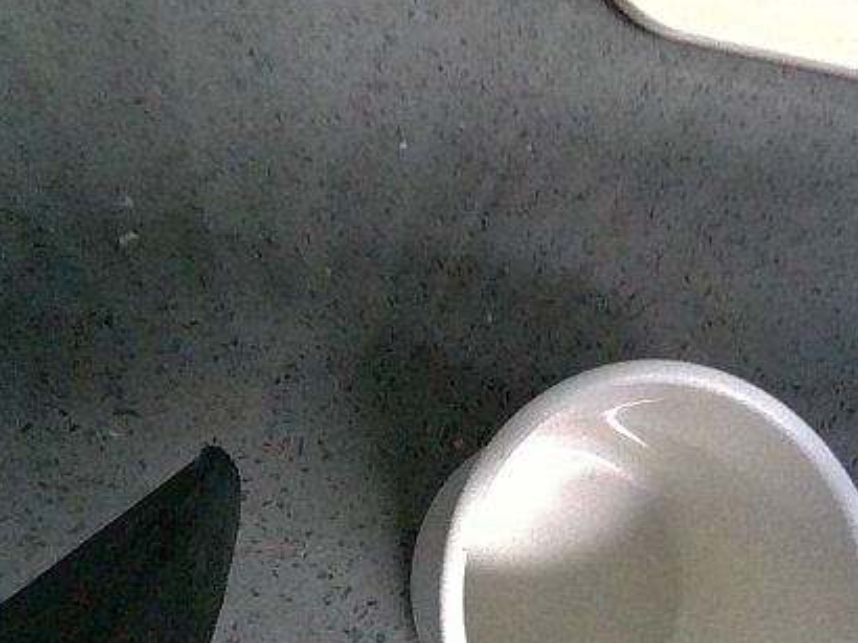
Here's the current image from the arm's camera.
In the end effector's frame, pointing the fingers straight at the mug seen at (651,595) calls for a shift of 4 cm right and 13 cm down.
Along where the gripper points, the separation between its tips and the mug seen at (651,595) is 9 cm.
